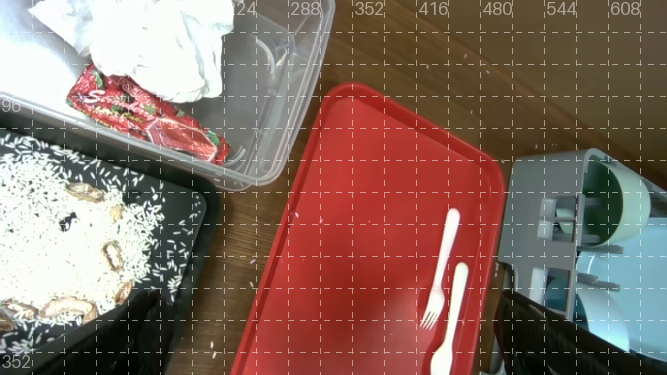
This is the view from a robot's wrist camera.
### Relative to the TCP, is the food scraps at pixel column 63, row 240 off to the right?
Nope

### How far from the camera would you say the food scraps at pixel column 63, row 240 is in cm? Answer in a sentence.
Looking through the camera, the food scraps at pixel column 63, row 240 is about 28cm away.

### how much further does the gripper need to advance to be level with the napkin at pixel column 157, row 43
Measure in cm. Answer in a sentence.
The gripper's remaining advance to be level with the napkin at pixel column 157, row 43 is 24cm.

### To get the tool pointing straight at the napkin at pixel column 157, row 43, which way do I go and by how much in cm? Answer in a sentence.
You point straight at the napkin at pixel column 157, row 43 after moving 15cm to the left and 6cm up.

